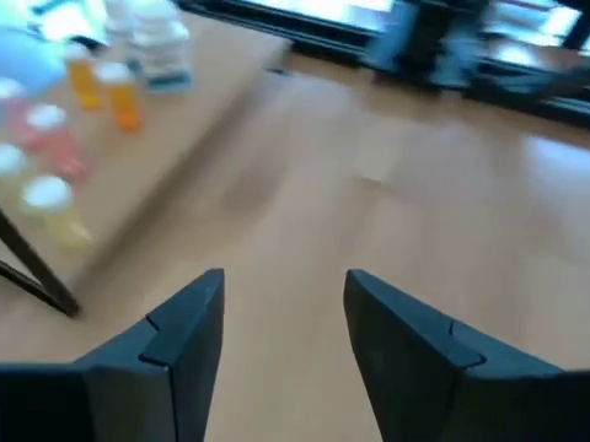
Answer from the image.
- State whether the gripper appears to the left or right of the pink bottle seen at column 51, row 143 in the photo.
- Right
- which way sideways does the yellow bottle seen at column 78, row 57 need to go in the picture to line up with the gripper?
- Right
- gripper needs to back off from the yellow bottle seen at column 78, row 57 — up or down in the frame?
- Down
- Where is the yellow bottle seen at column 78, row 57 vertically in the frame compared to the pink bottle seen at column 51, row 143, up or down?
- Up
